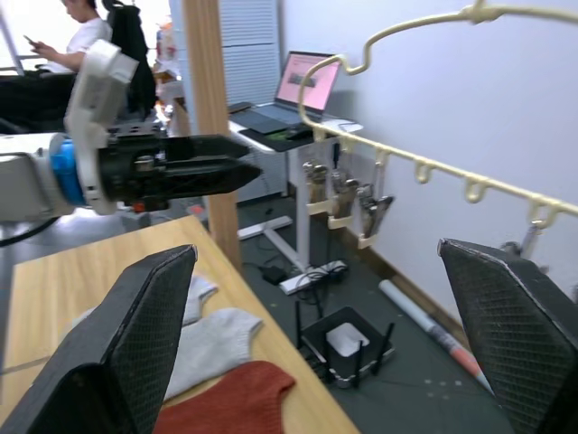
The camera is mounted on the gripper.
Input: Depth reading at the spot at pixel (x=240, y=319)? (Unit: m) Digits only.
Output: 0.450
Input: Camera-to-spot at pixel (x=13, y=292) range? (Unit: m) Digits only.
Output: 0.518
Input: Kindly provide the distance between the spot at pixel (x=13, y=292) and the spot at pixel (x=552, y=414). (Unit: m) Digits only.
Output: 0.652
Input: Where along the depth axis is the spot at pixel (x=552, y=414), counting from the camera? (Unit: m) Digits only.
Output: 0.063
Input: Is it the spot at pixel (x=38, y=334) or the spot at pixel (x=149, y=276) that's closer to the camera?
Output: spot at pixel (x=149, y=276)
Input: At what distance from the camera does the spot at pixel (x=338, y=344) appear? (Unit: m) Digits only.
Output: 1.107
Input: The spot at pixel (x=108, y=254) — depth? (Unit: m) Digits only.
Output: 0.593
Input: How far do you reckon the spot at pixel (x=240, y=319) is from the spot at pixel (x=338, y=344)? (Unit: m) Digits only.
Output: 0.744
